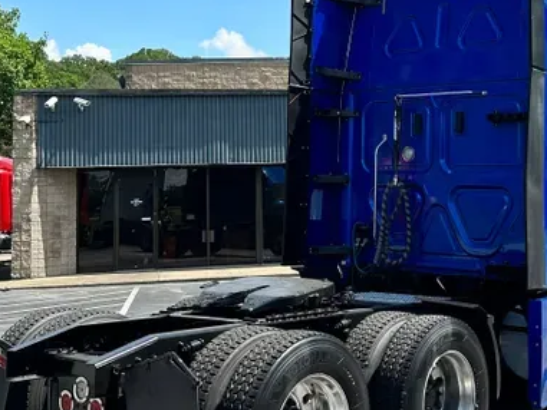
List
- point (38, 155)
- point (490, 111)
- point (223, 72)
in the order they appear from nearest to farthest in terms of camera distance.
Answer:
point (490, 111) < point (38, 155) < point (223, 72)

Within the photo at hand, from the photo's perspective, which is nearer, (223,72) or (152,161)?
(152,161)

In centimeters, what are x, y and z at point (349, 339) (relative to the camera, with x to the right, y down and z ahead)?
(48, 85, 500)

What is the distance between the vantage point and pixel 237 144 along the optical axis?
21150mm

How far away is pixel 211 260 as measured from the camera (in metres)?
21.8

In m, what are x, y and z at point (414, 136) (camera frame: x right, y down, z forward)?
(1.18, -0.57, 6.63)

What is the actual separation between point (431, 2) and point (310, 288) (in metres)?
2.75

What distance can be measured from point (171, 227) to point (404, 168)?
15.4m

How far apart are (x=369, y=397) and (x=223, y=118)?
16.7 m

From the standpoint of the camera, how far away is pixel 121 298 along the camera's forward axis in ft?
53.5

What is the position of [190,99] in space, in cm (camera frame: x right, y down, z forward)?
(-214, -273, 2100)

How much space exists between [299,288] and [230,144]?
1587cm

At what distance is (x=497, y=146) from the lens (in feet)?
20.1

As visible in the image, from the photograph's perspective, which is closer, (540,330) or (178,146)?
(540,330)

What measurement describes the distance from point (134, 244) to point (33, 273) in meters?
2.61

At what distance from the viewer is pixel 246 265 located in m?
21.9

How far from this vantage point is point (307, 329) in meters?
5.01

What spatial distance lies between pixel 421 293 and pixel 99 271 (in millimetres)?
15616

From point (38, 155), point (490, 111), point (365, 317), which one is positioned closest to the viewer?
point (365, 317)

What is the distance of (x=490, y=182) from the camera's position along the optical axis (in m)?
6.15

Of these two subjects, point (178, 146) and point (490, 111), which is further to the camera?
point (178, 146)

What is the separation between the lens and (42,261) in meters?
20.5

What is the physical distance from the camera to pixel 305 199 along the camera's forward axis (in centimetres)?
718
